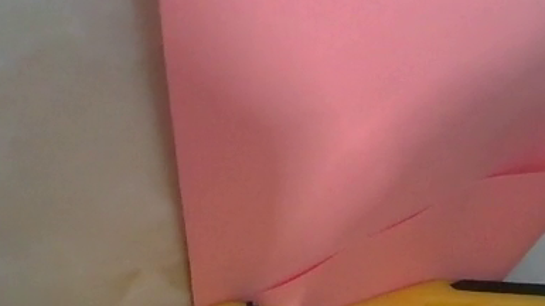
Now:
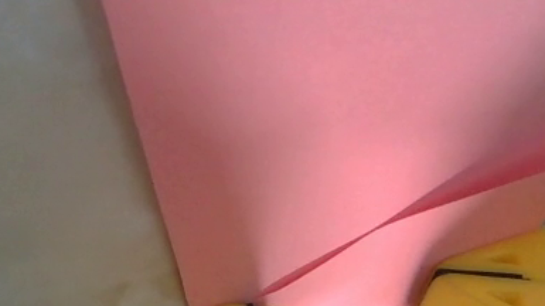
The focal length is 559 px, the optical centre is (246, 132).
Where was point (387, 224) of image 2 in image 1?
[389, 226]
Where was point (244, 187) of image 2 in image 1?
[261, 184]
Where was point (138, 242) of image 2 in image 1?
[154, 231]
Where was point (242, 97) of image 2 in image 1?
[272, 94]
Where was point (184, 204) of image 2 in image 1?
[203, 196]
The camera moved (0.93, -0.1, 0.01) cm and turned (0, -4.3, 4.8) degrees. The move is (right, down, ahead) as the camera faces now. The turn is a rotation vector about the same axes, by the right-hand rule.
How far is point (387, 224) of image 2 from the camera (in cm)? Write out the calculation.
Same point in image 1: (389, 226)
Lens distortion: small
With the camera's turn undone = (389, 226) rotated by (0, 4.3, -4.8) degrees = (442, 214)
Disparity in x = 442 - 387 = 55 px
Pixels from centre = 442 - 246 = 196 px
Depth = (focal length * move right - pixels from centre * move ahead) / disparity = (559 * 0.93 - 196 * 0.01) / 55 = (519.87 - 1.96) / 55 = 517.91 / 55 = 9.4 cm
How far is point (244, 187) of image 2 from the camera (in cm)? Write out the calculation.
Same point in image 1: (261, 184)
Lens distortion: small
With the camera's turn undone = (261, 184) rotated by (0, 4.3, -4.8) degrees = (307, 181)
Disparity in x = 307 - 244 = 63 px
Pixels from centre = 307 - 246 = 61 px
Depth = (focal length * move right - pixels from centre * move ahead) / disparity = (559 * 0.93 - 61 * 0.01) / 63 = (519.87 - 0.61) / 63 = 519.26 / 63 = 8.2 cm
